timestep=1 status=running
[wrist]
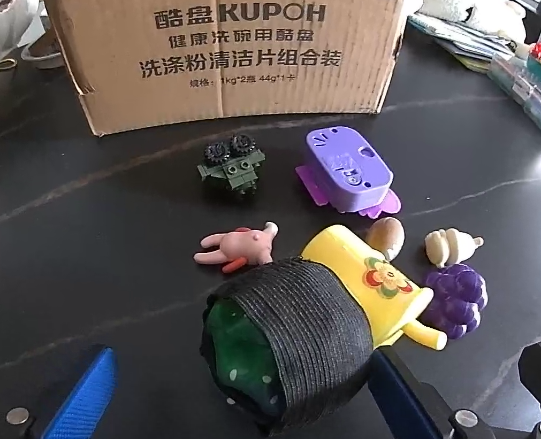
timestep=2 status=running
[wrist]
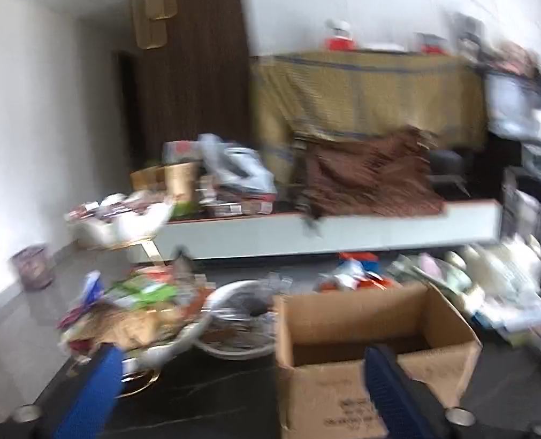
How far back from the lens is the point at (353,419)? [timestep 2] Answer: around 33.5 cm
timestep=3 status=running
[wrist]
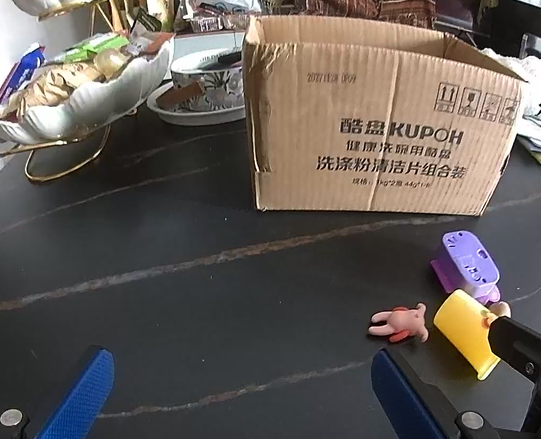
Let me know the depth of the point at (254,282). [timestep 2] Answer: around 67.1 cm
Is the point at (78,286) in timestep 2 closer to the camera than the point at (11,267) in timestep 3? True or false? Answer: false
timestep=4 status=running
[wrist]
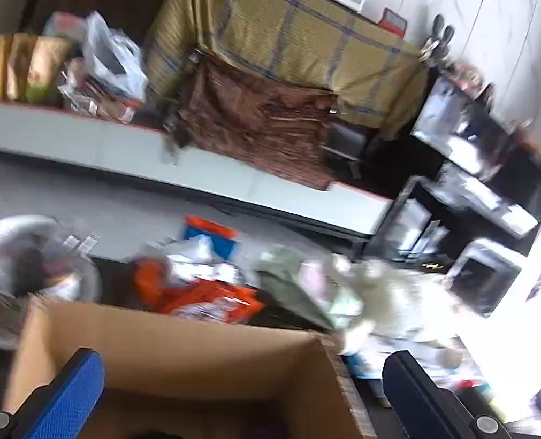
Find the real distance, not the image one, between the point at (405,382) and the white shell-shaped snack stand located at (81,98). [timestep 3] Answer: around 36.1 cm
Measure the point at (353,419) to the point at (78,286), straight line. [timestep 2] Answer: around 211.6 cm
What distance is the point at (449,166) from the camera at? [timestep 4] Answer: around 135.1 cm
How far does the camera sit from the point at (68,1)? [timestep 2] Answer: around 215.9 cm
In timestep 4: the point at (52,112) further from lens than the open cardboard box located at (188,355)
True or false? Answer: true
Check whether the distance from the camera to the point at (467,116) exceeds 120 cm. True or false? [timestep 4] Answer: true
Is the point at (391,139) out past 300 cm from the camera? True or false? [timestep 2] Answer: false
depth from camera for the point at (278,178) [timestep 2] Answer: around 170.2 cm
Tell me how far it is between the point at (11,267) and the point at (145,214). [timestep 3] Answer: around 15.8 cm
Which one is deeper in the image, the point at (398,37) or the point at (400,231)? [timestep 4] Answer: the point at (400,231)
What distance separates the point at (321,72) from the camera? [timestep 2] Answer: around 156.4 cm
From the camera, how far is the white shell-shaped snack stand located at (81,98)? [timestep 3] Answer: around 29.0 cm
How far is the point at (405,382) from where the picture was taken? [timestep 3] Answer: around 8.7 cm
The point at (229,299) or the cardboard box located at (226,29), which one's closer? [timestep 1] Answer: the point at (229,299)
